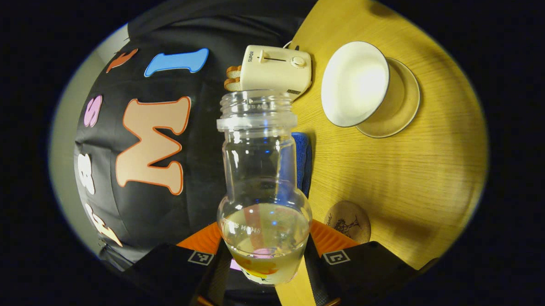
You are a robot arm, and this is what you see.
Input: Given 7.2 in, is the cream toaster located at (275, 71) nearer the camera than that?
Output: Nope.
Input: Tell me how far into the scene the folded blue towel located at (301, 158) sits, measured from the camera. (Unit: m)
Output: About 0.289 m.
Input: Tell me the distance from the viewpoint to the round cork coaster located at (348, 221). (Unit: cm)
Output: About 16.3 cm.
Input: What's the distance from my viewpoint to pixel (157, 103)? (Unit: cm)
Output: About 43.4 cm.
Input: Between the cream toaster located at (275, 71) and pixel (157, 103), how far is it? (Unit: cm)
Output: About 48.7 cm.
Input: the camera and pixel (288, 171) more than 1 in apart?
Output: Yep.
